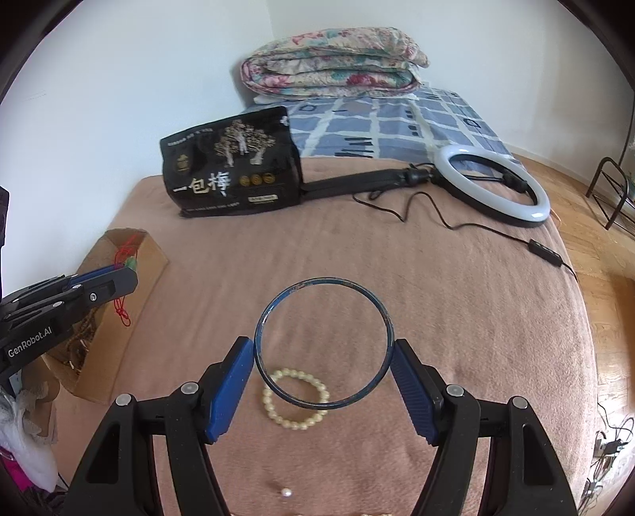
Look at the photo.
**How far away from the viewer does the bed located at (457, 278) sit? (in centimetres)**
25 centimetres

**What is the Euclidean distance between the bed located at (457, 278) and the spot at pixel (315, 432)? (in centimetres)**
22 centimetres

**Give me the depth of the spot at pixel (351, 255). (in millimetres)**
292 millimetres

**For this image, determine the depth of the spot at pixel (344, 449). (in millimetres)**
170 millimetres

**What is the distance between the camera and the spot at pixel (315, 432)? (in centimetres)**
18 centimetres

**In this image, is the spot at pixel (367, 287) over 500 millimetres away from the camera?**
no

